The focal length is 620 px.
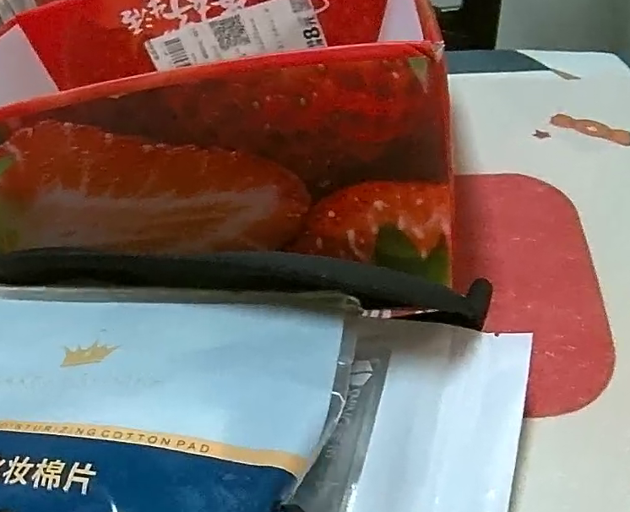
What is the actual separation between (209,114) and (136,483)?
0.492 ft

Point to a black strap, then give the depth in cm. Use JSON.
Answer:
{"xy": [245, 272], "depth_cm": 22.8}

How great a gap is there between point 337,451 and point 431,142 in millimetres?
122

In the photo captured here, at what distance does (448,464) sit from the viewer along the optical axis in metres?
0.195

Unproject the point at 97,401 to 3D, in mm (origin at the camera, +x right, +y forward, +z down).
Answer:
(-65, 179, 44)

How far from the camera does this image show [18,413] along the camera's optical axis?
0.176 m

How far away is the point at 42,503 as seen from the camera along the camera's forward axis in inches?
5.76

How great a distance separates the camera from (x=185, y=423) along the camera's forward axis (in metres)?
0.170

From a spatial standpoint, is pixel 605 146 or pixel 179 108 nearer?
pixel 179 108

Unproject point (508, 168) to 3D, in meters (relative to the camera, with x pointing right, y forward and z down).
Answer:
(0.125, 0.387, -0.058)

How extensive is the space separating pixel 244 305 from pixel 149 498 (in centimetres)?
9.4

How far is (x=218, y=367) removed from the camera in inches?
7.56

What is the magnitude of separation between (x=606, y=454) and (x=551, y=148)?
0.234 m

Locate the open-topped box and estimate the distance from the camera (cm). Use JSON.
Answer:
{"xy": [180, 155], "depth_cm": 25.9}

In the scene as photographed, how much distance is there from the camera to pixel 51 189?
0.907 ft

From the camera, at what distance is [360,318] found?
0.236 m

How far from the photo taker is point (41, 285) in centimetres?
25.9

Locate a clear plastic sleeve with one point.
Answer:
(441,441)

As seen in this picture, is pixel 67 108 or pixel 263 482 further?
pixel 67 108

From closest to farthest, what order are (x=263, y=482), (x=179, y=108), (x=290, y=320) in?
1. (x=263, y=482)
2. (x=290, y=320)
3. (x=179, y=108)
